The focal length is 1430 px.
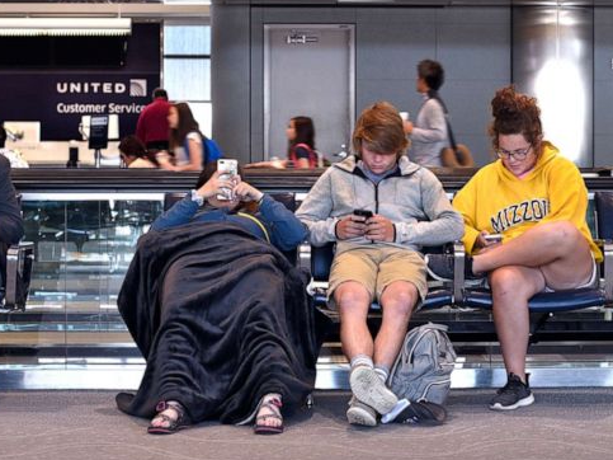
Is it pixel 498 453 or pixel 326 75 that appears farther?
pixel 326 75

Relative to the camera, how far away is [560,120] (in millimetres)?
12944

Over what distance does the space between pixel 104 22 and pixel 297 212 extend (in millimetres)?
11357

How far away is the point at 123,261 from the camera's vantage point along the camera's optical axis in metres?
6.68

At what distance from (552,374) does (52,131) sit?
1204 centimetres

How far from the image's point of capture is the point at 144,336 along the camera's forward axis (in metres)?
5.58

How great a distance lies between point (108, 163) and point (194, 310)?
378 inches

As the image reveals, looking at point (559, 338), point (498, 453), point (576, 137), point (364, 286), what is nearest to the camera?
point (498, 453)

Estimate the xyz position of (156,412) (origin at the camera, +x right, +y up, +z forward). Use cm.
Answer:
(-53, -65, 510)

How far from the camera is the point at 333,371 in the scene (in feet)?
19.6

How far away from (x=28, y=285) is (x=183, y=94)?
36.4ft

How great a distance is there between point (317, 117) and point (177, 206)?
8070 mm

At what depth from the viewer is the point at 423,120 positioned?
391 inches

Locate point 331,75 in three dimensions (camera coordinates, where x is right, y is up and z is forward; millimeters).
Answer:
(241, 1463, 13560)

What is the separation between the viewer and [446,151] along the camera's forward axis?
399 inches

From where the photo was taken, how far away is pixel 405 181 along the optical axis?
19.3 ft

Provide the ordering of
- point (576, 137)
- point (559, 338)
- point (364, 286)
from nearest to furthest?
point (364, 286) → point (559, 338) → point (576, 137)

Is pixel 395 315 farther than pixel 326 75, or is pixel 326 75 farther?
pixel 326 75

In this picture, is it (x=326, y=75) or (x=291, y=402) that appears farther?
(x=326, y=75)

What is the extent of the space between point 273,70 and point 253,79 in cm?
23

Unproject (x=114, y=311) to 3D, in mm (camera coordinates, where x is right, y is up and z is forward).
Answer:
(-886, -379, 6624)

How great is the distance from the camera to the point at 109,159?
1530cm

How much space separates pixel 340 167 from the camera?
5.91 metres
